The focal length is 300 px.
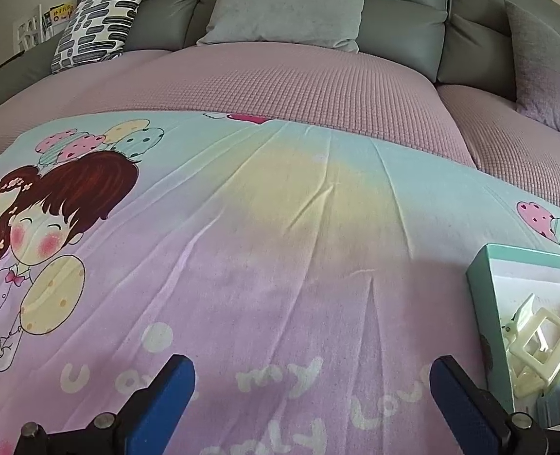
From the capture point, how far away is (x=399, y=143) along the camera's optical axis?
348mm

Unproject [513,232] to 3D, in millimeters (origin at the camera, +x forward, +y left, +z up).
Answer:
(207, -206, 4)

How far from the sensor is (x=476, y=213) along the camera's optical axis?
0.727 feet

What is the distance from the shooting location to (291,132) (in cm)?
29.7

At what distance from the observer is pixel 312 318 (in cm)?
15.6

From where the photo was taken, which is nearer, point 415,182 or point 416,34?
point 415,182

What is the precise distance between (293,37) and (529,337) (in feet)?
2.422

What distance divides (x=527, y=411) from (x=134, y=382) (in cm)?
22.4

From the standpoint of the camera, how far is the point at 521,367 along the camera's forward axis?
0.359 ft

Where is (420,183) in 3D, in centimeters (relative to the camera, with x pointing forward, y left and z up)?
(24.5, -12.4, 4.3)

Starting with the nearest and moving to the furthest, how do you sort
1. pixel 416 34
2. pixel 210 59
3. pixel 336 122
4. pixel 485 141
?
1. pixel 336 122
2. pixel 485 141
3. pixel 210 59
4. pixel 416 34

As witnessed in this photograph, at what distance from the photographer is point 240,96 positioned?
396mm

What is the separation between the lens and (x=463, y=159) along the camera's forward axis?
349 mm

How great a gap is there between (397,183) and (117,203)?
23.2 centimetres

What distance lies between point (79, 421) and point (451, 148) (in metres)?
0.470

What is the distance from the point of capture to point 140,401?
2.87 inches

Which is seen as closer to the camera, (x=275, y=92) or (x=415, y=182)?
(x=415, y=182)

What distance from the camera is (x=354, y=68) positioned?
504 millimetres

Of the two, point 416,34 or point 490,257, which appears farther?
point 416,34

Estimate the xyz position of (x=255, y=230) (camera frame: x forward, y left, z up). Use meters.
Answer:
(0.199, 0.016, -0.002)

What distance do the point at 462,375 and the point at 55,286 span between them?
9.53 inches

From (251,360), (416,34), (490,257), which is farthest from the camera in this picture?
(416,34)

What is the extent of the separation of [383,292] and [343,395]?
0.068 meters
